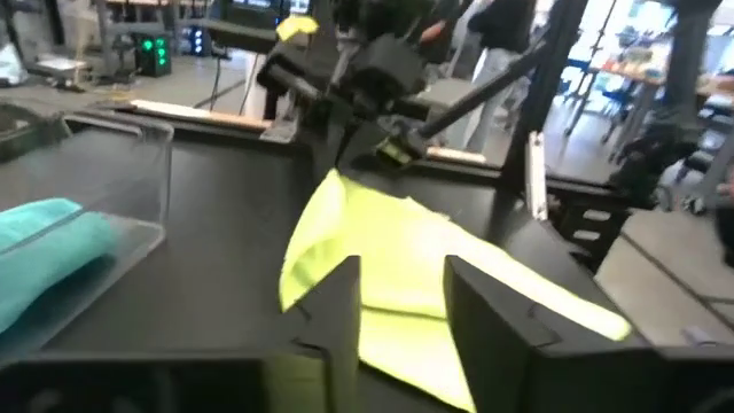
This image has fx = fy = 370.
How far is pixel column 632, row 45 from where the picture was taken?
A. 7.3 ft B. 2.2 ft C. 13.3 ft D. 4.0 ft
C. 13.3 ft
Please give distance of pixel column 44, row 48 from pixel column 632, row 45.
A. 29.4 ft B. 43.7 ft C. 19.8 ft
C. 19.8 ft
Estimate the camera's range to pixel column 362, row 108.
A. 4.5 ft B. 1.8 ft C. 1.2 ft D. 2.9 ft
C. 1.2 ft
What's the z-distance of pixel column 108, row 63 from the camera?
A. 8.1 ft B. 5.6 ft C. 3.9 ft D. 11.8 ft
D. 11.8 ft
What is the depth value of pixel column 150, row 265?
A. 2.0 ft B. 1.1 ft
B. 1.1 ft
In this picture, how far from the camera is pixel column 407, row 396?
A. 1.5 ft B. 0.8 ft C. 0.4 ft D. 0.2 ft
B. 0.8 ft
